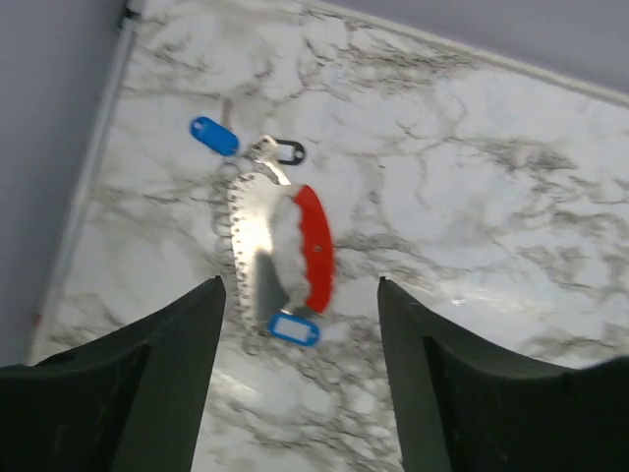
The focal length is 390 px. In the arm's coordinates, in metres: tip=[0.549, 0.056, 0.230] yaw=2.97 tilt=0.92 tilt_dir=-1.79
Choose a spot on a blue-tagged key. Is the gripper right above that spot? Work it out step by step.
Blue-tagged key: at (206, 130)
Going straight down, the gripper lands at: (296, 270)
Offset right in the image: about -0.081 m
Offset up in the image: about 0.126 m
Image right, in the arm's axes = (cos(yaw), sin(yaw)) = (cos(2.97), sin(2.97)) = (-0.985, 0.171)
Image up, in the arm's axes = (-sin(yaw), cos(yaw)) = (-0.171, -0.985)
Move = offset right * image right + offset up * image up = -0.081 * (-0.985, 0.171) + 0.126 * (-0.171, -0.985) = (0.058, -0.138) m
Target = tip + move = (0.549, 0.056) + (0.058, -0.138) = (0.607, -0.082) m
Length of the move = sqrt(0.058^2 + (-0.138)^2) = 0.150 m
Lined up (within 0.02 m)? 0.150 >= 0.02, so no
